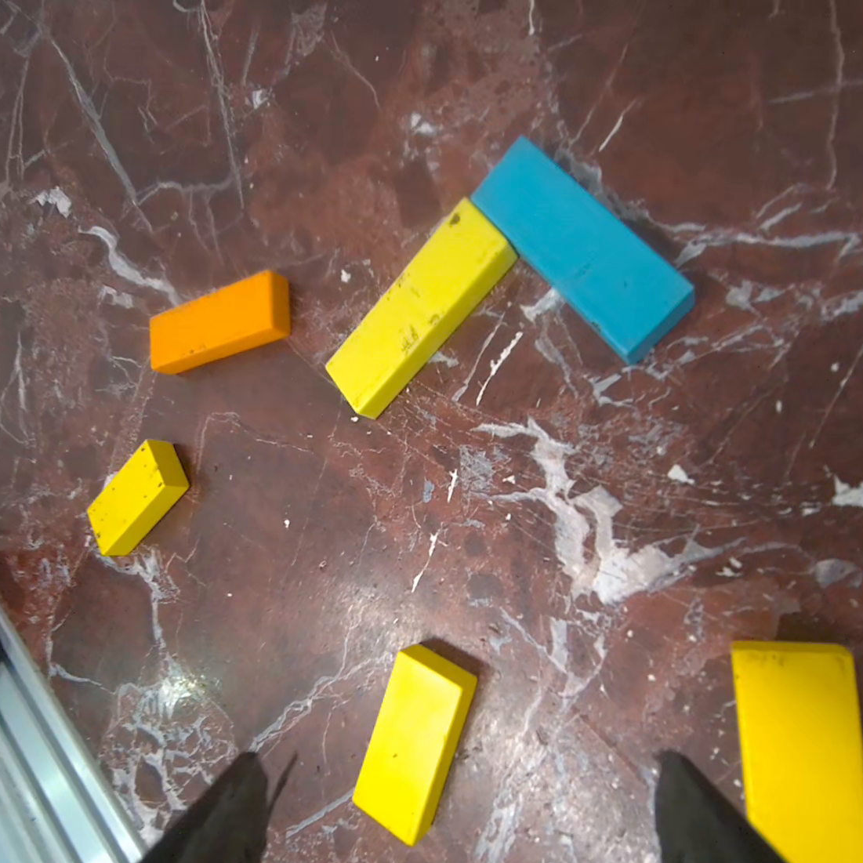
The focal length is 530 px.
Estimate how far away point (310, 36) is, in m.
0.277
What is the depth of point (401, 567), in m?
0.226
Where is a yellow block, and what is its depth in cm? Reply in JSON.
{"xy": [422, 309], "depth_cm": 21.6}
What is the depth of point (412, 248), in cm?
23.8
